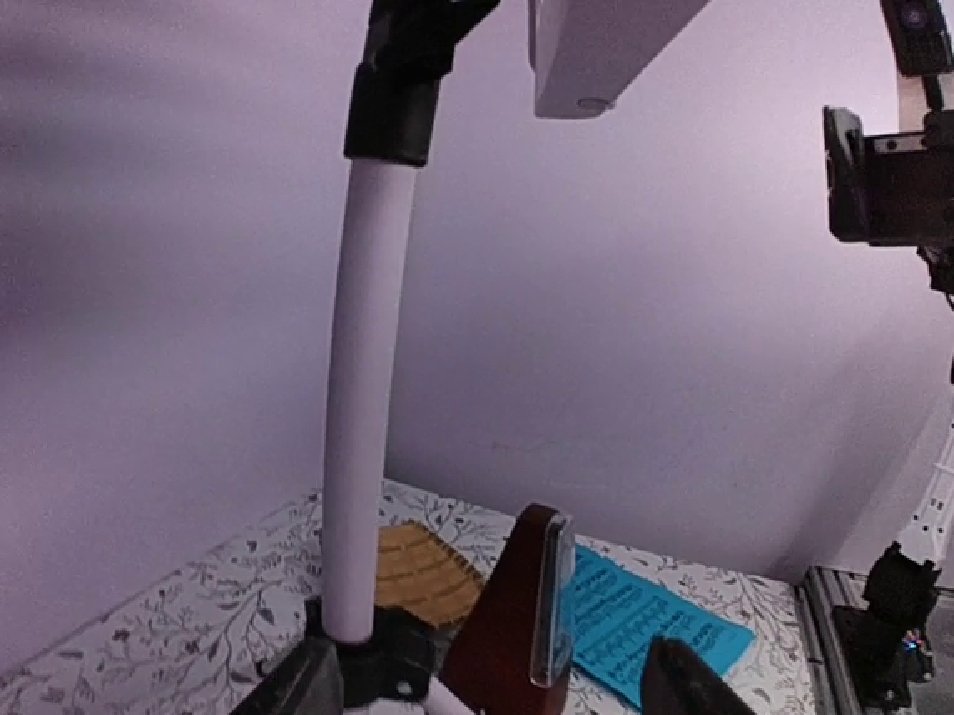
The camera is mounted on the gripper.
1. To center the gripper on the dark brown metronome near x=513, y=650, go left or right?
right
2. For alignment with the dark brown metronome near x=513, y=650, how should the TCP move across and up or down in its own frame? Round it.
2 cm to the right, 28 cm down
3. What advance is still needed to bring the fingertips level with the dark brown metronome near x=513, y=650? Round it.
22 cm
